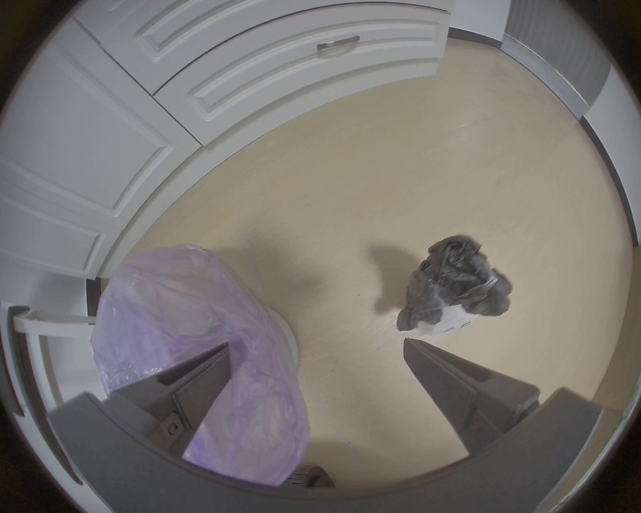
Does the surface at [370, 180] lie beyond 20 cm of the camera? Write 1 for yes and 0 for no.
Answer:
1
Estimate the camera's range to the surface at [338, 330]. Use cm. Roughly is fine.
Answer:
About 28 cm
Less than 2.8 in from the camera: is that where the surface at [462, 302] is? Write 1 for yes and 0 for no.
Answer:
0
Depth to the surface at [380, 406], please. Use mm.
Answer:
About 241 mm
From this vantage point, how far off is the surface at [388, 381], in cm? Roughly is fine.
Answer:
About 25 cm
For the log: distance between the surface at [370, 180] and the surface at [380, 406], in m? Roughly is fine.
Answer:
About 0.43 m
